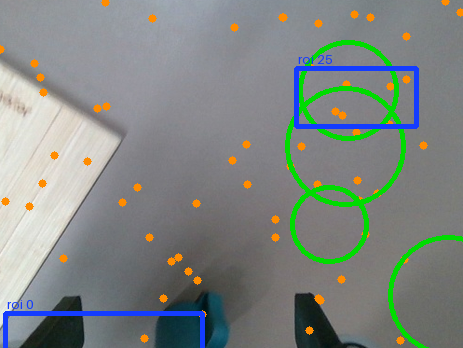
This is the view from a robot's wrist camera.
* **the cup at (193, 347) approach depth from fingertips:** 6.3 inches
